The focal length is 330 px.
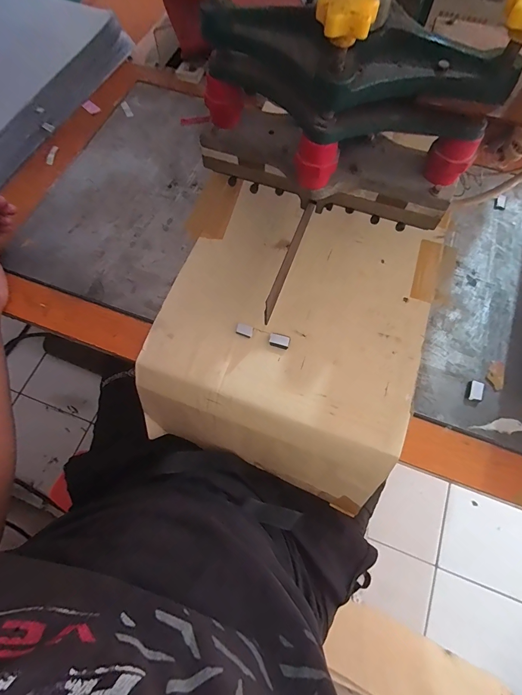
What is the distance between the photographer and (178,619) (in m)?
0.24

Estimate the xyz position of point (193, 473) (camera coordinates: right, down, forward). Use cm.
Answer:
(-8.2, 15.3, 40.0)

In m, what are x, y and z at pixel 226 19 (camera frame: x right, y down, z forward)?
(-0.029, -0.276, 0.277)

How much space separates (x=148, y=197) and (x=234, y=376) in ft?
0.96

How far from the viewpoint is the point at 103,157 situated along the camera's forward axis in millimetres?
498

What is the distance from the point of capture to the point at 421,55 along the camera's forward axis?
246mm

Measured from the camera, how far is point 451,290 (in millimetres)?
412

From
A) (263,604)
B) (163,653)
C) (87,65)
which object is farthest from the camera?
(87,65)

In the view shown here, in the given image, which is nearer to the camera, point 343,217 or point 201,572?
point 201,572

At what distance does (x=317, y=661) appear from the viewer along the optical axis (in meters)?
0.26

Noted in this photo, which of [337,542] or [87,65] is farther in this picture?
[87,65]

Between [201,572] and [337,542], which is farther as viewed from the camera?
[337,542]

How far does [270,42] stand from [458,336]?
1.143ft

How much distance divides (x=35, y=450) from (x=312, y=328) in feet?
3.87

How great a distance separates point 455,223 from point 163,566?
1.720ft

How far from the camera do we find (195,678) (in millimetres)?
206

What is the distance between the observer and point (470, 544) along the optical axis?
3.436ft

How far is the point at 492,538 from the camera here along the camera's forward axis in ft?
3.40

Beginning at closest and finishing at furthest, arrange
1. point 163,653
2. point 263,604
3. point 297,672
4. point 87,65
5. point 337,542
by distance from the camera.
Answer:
point 163,653 → point 297,672 → point 263,604 → point 337,542 → point 87,65

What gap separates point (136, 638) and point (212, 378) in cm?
22.2

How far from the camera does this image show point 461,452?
1.128 ft

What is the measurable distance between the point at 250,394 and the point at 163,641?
211mm

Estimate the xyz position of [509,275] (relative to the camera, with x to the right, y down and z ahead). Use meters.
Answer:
(0.316, -0.091, 0.419)
